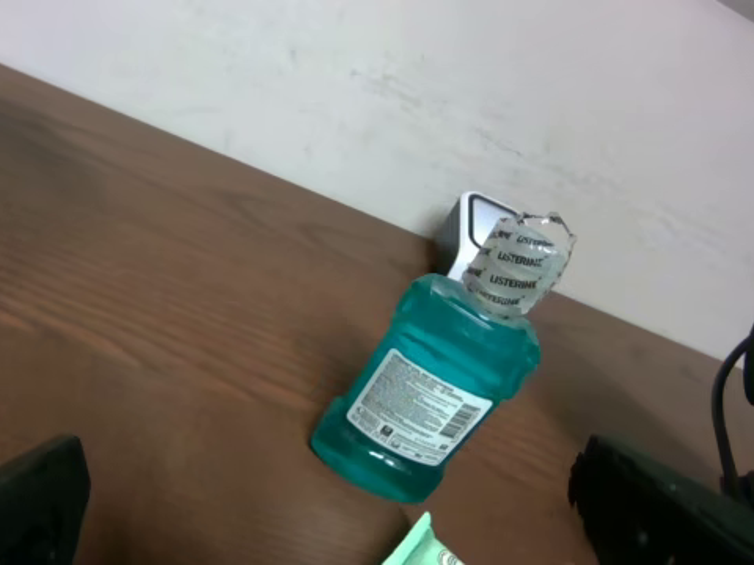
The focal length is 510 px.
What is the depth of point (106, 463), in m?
0.249
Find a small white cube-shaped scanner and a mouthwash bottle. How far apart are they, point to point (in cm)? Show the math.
Small white cube-shaped scanner: pixel (475, 214), depth ≈ 54.0 cm
Mouthwash bottle: pixel (454, 360), depth ≈ 24.3 cm
Offset across the image ≈ 14.6 cm
Depth offset = 54.0 − 24.3 = 29.7 cm
Total distance = √(offset across the image² + depth offset²) = √(14.6² + 29.7²) = 33.1 cm
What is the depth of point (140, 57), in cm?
54.3
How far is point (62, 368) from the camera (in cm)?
28.2
